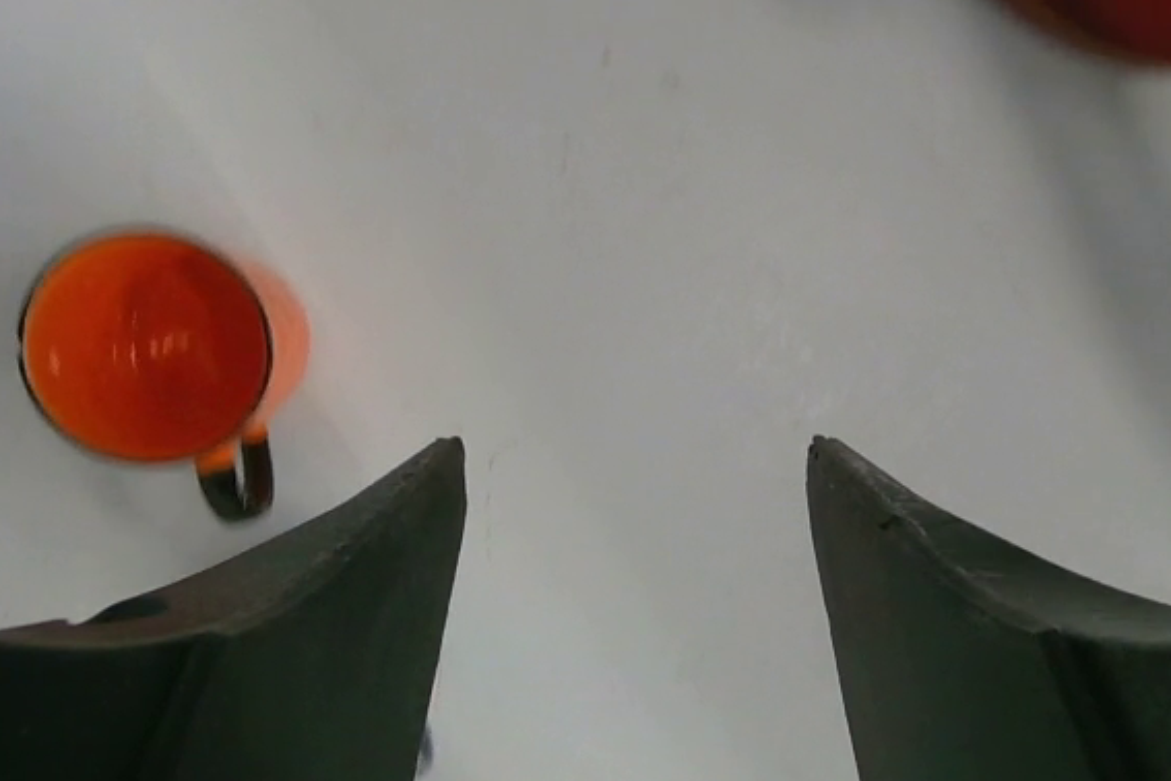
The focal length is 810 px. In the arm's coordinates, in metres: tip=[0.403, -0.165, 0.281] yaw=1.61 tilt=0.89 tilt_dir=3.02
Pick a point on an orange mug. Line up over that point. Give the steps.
Orange mug: at (147, 346)
Going straight down, the gripper lands at: (541, 391)
Offset right in the picture: about -0.181 m
Offset up in the picture: about 0.024 m
Picture right, in the arm's axes = (cos(yaw), sin(yaw)) = (cos(1.61), sin(1.61)) = (-0.039, 0.999)
Picture up, in the arm's axes = (-sin(yaw), cos(yaw)) = (-0.999, -0.039)
Move = offset right * picture right + offset up * picture up = -0.181 * (-0.039, 0.999) + 0.024 * (-0.999, -0.039) = (-0.017, -0.182) m
New position = tip + move = (0.403, -0.165) + (-0.017, -0.182) = (0.386, -0.347) m
Length of the move = sqrt((-0.017)^2 + (-0.182)^2) = 0.183 m
Lined up before moving (within 0.02 m)? 0.183 >= 0.02, so no
